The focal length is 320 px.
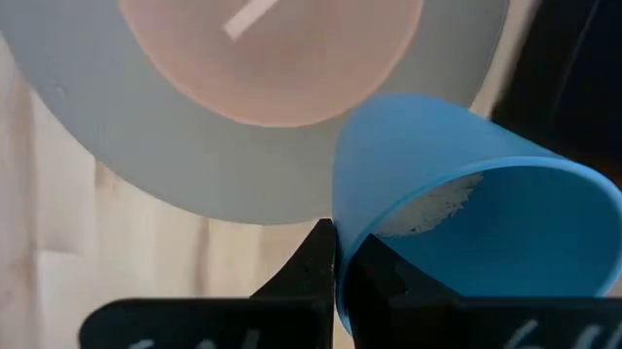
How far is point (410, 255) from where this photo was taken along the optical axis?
135 mm

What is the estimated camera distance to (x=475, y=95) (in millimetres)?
298

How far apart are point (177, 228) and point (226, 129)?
0.103 metres

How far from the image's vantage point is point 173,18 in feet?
0.670

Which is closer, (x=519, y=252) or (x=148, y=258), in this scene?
(x=519, y=252)

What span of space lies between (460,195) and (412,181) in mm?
73

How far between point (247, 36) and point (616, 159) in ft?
0.854

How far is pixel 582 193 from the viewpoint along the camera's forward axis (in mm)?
94

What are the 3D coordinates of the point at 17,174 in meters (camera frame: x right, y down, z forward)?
(-0.235, 0.000, 0.248)

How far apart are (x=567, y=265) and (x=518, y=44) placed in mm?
263

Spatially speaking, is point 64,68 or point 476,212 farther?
point 64,68

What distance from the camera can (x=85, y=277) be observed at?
0.284 metres

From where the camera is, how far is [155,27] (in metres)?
0.185

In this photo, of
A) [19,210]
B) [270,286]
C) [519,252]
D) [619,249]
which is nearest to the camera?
[270,286]

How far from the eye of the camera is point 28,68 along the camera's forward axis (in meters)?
0.227

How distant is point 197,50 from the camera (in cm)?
21.7

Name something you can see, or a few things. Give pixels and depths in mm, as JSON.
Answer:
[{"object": "spoon", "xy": [251, 15], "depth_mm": 235}]

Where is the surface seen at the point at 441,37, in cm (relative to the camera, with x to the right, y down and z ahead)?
(11.4, -11.9, 27.4)
